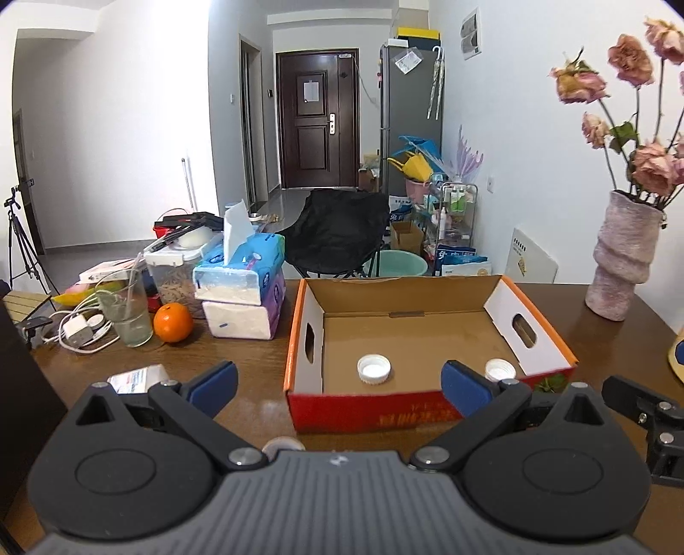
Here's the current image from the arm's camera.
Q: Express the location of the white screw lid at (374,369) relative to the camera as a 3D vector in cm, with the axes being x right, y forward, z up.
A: [4.2, 38.8, -10.5]
